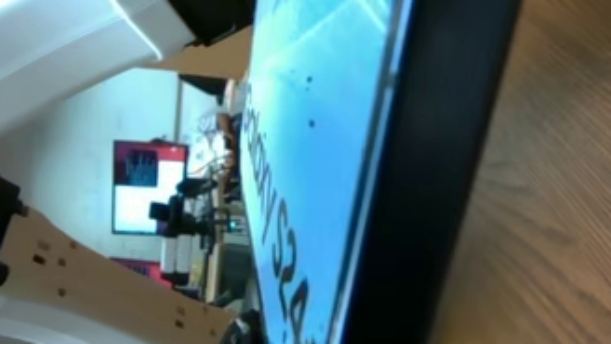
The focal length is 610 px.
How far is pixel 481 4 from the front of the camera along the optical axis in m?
0.037

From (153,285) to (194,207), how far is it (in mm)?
2430

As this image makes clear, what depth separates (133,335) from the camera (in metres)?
0.383

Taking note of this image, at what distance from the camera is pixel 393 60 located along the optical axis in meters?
0.039

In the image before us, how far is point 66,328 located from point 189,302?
0.087 metres

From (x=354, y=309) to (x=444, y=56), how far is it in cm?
2.0

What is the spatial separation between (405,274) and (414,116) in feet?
0.040

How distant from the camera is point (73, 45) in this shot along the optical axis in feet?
0.764

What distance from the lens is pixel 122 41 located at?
231 mm

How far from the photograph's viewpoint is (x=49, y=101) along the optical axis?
0.252 m

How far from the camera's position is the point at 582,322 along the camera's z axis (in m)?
0.312

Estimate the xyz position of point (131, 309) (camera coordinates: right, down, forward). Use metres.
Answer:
(-0.110, 0.087, 0.387)

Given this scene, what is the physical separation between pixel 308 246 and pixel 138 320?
0.359 metres

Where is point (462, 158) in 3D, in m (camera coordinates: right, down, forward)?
(0.011, -0.001, 0.042)

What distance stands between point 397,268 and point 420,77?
1.4 centimetres

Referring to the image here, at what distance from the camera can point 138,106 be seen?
3618 mm

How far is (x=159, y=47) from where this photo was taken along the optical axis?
230 millimetres

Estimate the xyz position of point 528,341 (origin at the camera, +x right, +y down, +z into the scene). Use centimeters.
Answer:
(12.9, 9.8, 35.7)
